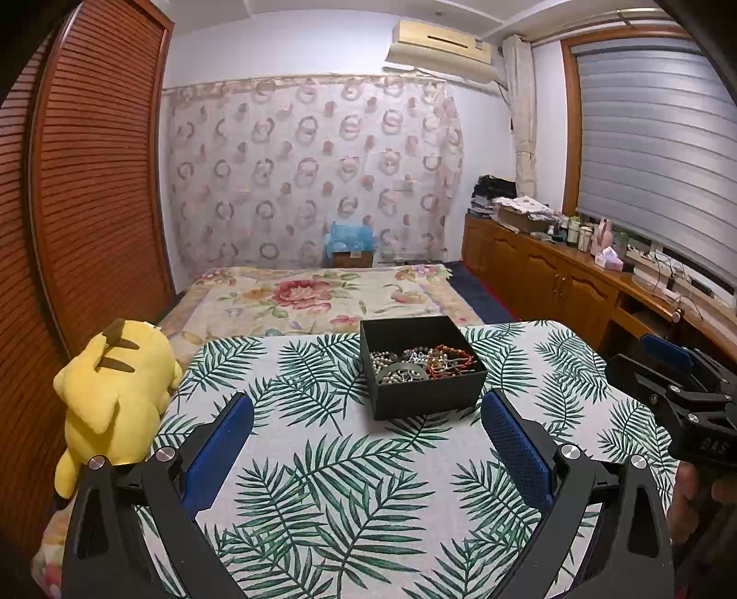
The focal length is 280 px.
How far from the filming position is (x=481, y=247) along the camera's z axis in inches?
81.57

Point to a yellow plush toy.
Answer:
[114,397]

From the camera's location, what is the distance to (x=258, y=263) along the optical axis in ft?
6.88

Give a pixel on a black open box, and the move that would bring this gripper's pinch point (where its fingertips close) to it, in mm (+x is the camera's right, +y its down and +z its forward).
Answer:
(429, 397), offset (66, 56, 161)

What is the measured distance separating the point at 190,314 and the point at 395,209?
5.549 feet

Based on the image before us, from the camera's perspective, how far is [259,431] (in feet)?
0.90

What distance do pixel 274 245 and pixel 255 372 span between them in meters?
1.89

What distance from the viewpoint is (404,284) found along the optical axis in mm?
1370

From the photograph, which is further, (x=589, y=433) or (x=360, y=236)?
(x=360, y=236)

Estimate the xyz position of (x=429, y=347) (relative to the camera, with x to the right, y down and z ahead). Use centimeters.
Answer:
(9.1, 5.0, 41.0)

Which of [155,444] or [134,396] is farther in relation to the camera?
[134,396]

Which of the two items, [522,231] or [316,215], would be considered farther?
[316,215]

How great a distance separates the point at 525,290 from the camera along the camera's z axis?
63.13 inches

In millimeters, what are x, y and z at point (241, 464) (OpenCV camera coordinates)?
(-127, 152, 235)

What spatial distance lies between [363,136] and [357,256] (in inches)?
36.69

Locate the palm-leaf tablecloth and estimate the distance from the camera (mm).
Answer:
[330,487], 224 mm

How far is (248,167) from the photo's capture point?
174.3cm

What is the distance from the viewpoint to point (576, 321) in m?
1.20

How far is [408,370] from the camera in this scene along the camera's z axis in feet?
1.15

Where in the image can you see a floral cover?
[317, 295]

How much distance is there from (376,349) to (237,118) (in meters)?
2.09
